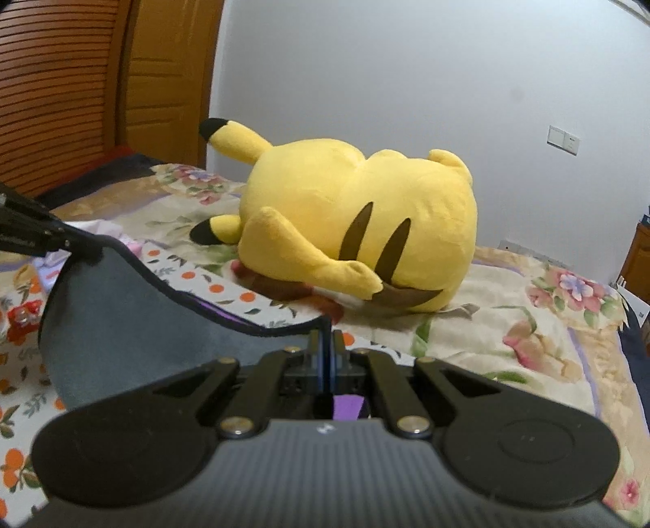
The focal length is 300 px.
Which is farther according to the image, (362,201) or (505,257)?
(505,257)

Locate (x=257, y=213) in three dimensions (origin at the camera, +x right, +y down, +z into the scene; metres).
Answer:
(-0.084, -0.064, 0.360)

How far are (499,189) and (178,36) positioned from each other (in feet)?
6.23

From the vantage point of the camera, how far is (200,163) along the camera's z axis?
1.76 meters

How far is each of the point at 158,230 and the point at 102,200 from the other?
20.6cm

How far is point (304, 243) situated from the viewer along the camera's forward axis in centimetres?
37.2

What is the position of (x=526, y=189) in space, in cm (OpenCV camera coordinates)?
(94.9, -36.2, 116.6)

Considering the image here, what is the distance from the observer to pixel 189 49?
4.202 ft

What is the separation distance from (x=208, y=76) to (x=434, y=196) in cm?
179.3

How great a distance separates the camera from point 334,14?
3.815 feet

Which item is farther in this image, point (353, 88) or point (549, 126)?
point (353, 88)

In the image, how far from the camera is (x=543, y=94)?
3.105 feet

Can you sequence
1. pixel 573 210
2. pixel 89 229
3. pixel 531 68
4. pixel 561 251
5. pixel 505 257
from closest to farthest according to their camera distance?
pixel 89 229 → pixel 505 257 → pixel 531 68 → pixel 573 210 → pixel 561 251

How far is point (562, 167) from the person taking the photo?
1037 millimetres

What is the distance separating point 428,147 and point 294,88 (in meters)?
0.78

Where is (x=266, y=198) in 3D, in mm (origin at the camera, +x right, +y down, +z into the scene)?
(-88, -100, 430)

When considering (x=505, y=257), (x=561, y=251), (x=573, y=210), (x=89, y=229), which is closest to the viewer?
(x=89, y=229)

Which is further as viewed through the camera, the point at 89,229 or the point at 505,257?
the point at 505,257

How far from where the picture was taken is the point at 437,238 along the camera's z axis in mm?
365

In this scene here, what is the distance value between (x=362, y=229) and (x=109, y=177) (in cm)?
72.5

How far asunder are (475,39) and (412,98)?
46.4 cm

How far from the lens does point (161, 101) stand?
4.278 feet

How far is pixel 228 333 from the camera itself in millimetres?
189
